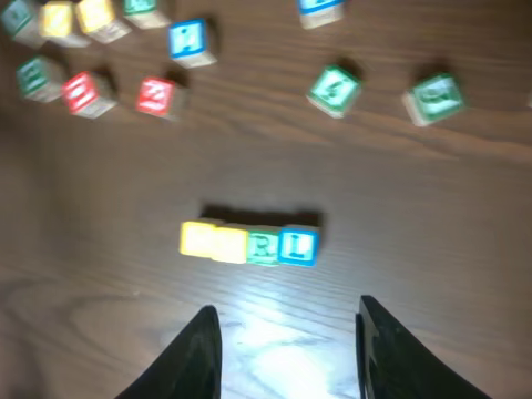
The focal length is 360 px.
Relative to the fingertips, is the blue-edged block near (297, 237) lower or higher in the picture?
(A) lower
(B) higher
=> B
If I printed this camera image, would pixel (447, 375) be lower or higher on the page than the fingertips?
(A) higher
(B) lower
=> B
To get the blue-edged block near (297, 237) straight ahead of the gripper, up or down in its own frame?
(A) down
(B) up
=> A
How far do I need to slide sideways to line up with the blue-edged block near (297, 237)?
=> Right: 1.5 cm
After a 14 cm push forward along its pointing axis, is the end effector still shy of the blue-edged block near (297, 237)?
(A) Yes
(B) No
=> A
